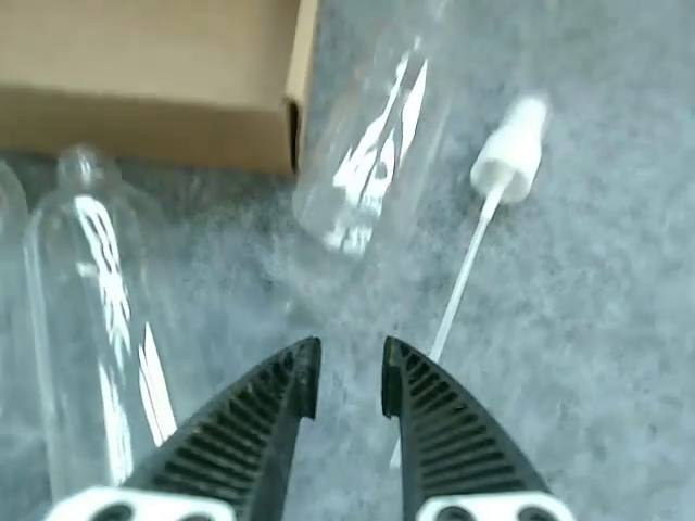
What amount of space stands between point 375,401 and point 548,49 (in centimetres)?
18.1

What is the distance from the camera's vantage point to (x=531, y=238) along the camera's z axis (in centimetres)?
18.8

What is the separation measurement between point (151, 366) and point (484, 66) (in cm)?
18.4

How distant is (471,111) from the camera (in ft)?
0.690

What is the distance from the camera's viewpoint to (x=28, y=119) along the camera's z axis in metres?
0.165

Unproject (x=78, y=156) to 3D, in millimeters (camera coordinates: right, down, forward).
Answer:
(-103, -38, 180)

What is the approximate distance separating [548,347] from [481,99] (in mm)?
110

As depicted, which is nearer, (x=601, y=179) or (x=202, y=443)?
(x=202, y=443)

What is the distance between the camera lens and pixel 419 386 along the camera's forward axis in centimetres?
10.7

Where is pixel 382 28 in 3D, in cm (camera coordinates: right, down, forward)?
(1.0, -10.6, 22.4)

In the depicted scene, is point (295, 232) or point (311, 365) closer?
point (311, 365)

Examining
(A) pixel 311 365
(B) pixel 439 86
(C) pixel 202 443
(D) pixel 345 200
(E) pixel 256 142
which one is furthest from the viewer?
(B) pixel 439 86

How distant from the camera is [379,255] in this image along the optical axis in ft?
0.589

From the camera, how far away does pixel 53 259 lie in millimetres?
169

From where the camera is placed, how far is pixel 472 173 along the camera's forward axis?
19.3cm

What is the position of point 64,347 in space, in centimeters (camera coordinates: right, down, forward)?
(-9.5, 2.8, 15.7)

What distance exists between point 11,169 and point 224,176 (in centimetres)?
7.6

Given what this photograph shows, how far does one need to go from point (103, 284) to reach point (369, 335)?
9.2 centimetres

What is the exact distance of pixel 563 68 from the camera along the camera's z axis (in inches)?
8.90

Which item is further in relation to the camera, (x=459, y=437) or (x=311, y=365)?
(x=311, y=365)

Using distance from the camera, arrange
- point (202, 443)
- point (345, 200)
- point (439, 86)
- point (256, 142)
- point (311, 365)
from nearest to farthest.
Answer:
point (202, 443) < point (311, 365) < point (256, 142) < point (345, 200) < point (439, 86)

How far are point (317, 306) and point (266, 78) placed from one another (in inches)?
3.89

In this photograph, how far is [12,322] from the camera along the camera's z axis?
0.159 metres
